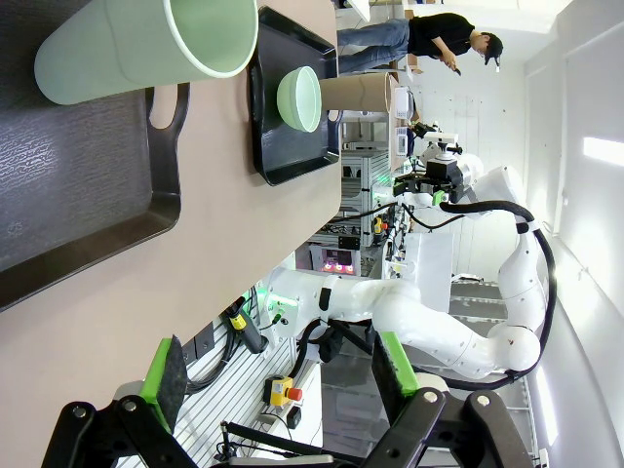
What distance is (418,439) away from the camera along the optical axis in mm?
81

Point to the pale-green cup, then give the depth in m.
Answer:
[145,44], 0.142 m

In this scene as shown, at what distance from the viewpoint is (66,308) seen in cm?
25.2

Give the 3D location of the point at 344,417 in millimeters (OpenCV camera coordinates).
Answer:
(368, 1884, 3404)

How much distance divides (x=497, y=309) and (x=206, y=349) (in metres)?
5.000

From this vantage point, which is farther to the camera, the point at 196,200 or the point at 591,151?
the point at 591,151

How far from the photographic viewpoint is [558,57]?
275.9cm

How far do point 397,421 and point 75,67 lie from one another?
247 millimetres

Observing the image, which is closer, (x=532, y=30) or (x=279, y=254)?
(x=279, y=254)

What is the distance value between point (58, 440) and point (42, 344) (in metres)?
0.217

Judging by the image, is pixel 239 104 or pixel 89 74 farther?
pixel 239 104

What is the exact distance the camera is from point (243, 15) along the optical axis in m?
0.194

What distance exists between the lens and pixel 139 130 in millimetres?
309

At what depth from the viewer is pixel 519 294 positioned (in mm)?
802

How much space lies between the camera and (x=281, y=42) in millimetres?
562

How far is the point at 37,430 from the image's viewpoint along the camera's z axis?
0.680 ft

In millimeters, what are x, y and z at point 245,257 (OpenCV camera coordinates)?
(-99, 29, 535)
